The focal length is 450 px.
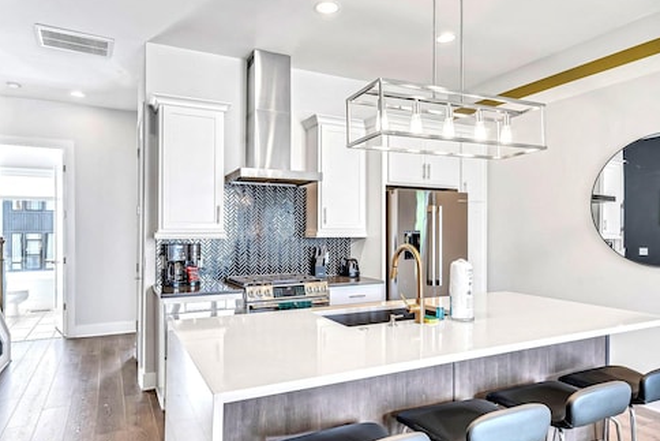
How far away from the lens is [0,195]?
23.7ft

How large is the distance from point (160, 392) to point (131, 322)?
2736 mm

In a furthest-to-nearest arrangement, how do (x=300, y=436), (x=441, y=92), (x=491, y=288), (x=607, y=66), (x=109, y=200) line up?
(x=109, y=200) → (x=491, y=288) → (x=607, y=66) → (x=441, y=92) → (x=300, y=436)

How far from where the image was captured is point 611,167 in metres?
3.71

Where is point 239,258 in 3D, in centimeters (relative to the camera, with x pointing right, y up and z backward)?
(-87, -37, -425)

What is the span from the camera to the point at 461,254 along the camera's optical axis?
4484 mm

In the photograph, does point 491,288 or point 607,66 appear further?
point 491,288

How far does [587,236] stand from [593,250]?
0.43 ft

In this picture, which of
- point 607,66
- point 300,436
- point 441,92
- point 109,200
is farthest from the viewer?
point 109,200

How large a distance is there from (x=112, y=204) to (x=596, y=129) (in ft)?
18.0

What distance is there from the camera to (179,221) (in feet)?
11.9

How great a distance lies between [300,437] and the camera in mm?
1554

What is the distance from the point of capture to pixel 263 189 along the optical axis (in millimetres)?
4383

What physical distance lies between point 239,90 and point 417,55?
66.4 inches

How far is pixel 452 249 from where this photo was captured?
172 inches

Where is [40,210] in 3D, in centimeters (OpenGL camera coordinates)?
(-512, 16, -782)

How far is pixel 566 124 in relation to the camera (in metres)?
4.09

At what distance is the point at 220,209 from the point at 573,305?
269 centimetres

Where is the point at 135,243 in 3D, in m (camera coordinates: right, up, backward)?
(-2.59, -0.31, -5.90)

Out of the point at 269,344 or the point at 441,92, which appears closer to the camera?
the point at 269,344

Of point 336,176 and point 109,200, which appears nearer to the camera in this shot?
point 336,176

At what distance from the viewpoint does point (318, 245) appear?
4617 millimetres

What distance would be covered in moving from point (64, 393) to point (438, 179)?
3.87m
